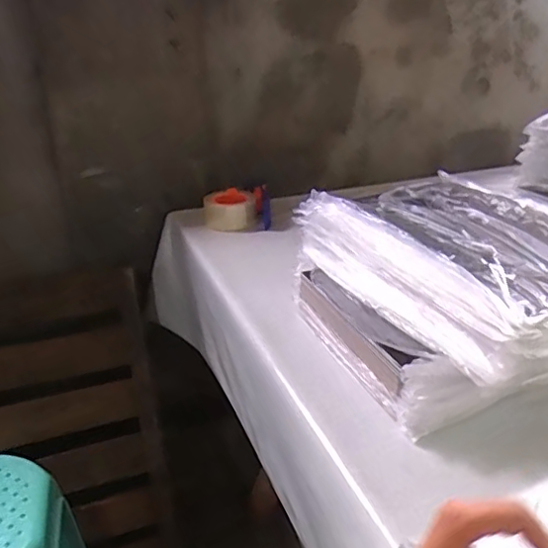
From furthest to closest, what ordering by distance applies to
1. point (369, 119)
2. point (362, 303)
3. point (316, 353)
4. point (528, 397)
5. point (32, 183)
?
point (369, 119) → point (32, 183) → point (316, 353) → point (362, 303) → point (528, 397)

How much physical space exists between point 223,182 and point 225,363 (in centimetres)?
42.1

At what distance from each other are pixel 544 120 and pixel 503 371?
67.2cm

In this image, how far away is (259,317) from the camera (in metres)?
0.869

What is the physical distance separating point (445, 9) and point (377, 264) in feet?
2.888

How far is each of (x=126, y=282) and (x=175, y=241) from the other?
0.161 metres

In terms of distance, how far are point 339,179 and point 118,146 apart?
21.21 inches

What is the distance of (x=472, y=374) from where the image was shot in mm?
563

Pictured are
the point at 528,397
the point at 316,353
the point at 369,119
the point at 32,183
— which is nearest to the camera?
the point at 528,397

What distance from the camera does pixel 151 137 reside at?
1.111 m

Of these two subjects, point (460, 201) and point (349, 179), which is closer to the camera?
point (460, 201)

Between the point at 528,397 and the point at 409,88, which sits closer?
the point at 528,397

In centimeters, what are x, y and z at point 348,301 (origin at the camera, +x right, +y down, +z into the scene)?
(9.1, 3.3, 71.3)

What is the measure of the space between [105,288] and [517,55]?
1.109 metres

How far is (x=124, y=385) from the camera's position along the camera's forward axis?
1253 millimetres

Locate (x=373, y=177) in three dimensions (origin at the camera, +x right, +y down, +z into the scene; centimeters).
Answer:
(24.2, -23.5, 142.4)

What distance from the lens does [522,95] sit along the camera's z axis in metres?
1.450

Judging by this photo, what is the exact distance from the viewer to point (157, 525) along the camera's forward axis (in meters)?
1.306

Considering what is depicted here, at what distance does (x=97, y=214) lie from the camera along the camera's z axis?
1187 millimetres

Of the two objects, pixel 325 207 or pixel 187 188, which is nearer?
pixel 325 207

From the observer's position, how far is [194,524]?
4.360ft

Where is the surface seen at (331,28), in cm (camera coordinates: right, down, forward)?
(12.1, -51.6, 122.6)

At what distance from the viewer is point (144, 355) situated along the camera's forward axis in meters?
1.267
